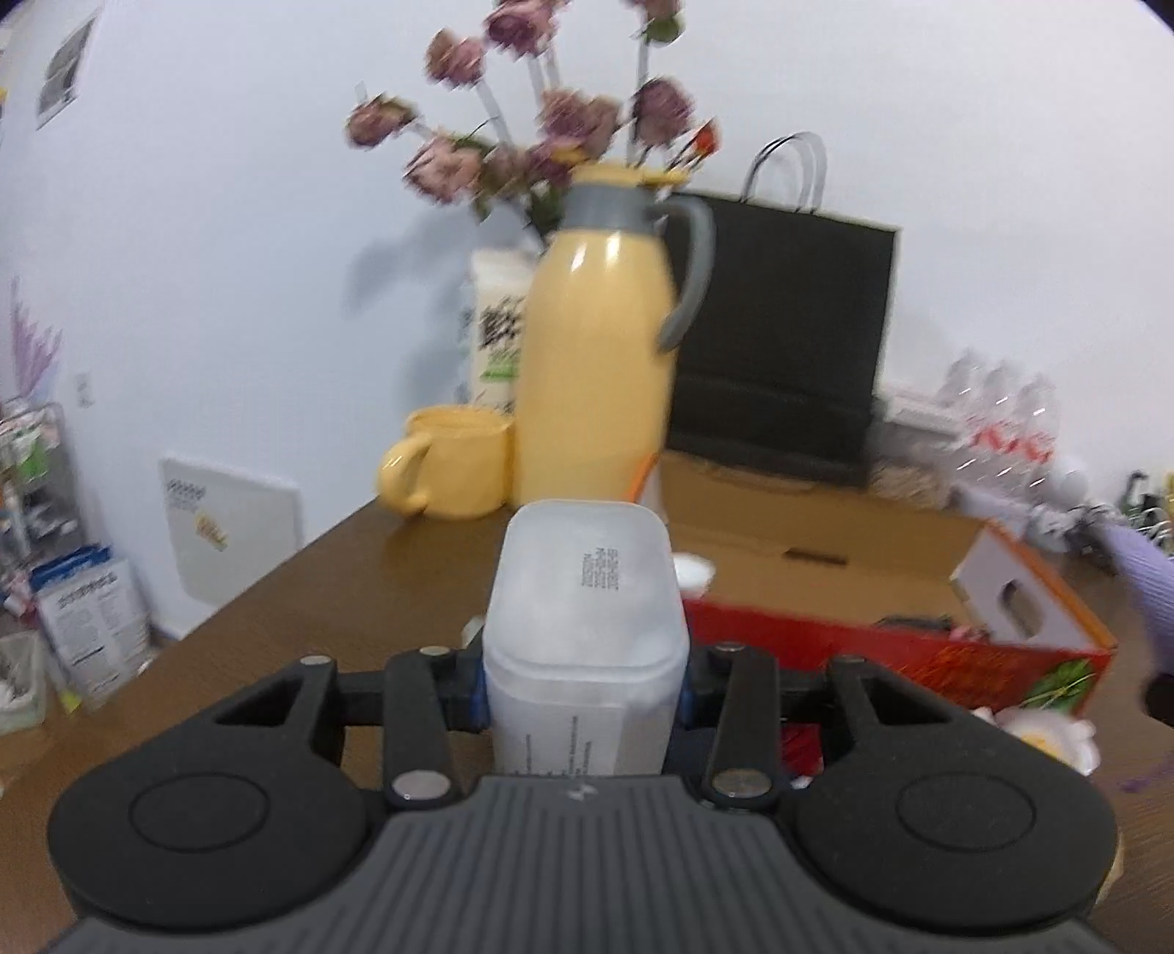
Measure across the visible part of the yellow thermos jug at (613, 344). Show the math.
Physical size ≈ 13.1 cm
Edges: (524, 319), (674, 361)
Apparent size = √((674 − 524)² + (361 − 319)²) = 156 px
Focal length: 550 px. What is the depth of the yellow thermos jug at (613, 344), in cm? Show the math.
Distance = focal length × physical size / apparent size = 550 × 13.1 / 156 = 46.2 cm
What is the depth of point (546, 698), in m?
0.101
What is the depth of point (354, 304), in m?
0.736
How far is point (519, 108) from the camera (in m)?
0.600
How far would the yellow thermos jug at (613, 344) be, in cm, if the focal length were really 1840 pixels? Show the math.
Distance = focal length × physical size / apparent size = 1840 × 13.1 / 156 = 154.5 cm
